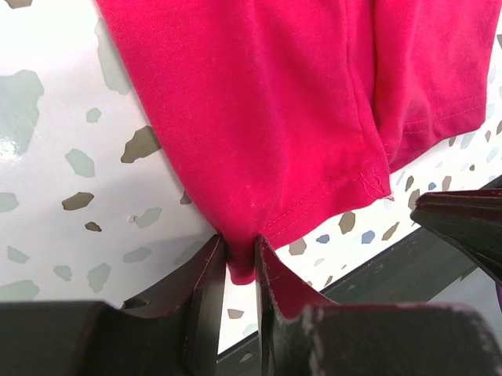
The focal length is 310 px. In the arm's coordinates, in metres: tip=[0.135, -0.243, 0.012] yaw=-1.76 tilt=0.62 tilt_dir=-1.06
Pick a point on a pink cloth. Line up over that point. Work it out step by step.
Pink cloth: pixel (283, 105)
Where the gripper would land: (239, 241)
Offset right in the image: about 0.023 m
Offset up in the image: about 0.061 m
Image right, in the arm's axes = (cos(yaw), sin(yaw)) = (cos(-1.76), sin(-1.76)) = (-0.188, -0.982)
Image up, in the arm's axes = (-sin(yaw), cos(yaw)) = (0.982, -0.188)
Move = offset right * image right + offset up * image up = 0.023 * (-0.188, -0.982) + 0.061 * (0.982, -0.188) = (0.056, -0.034) m
Target = tip + move = (0.135, -0.243) + (0.056, -0.034) = (0.191, -0.277) m
Distance to move = sqrt(0.056^2 + (-0.034)^2) = 0.066 m
Lined up already (within 0.02 m)? 0.066 >= 0.02, so no
